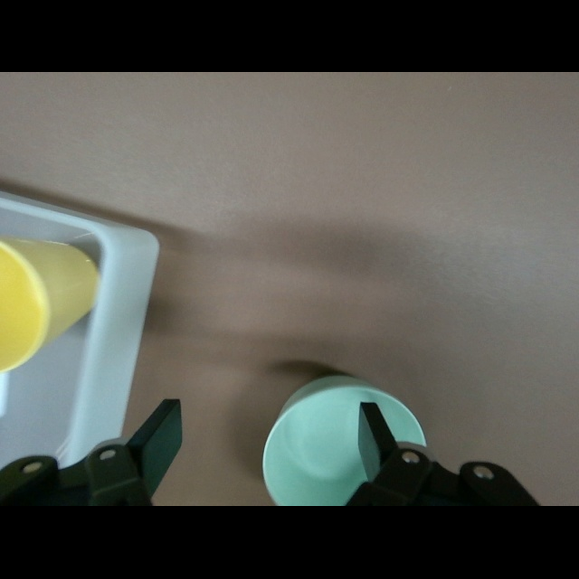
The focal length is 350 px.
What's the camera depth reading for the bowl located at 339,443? 0.297 meters
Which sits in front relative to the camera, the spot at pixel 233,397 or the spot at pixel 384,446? The spot at pixel 384,446
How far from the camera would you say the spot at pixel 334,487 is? 0.294 meters
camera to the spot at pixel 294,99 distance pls 0.247 meters
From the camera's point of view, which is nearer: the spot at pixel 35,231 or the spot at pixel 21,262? The spot at pixel 21,262
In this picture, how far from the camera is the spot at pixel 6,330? 0.186 meters
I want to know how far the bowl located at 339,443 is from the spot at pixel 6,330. 0.247 meters
